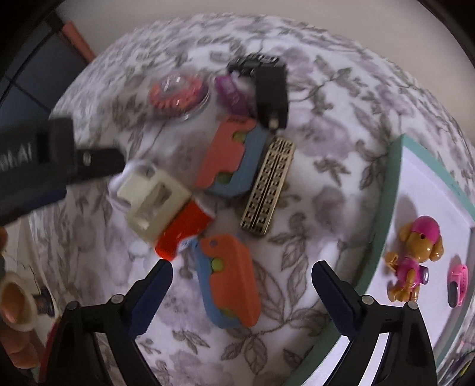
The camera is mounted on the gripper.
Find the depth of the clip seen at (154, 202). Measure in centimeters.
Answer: roughly 13 cm
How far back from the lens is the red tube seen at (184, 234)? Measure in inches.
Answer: roughly 5 in
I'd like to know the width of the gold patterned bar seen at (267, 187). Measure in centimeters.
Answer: roughly 2 cm
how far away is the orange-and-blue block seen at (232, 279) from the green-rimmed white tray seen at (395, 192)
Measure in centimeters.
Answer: roughly 14 cm
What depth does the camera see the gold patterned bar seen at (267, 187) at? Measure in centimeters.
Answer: roughly 13 cm
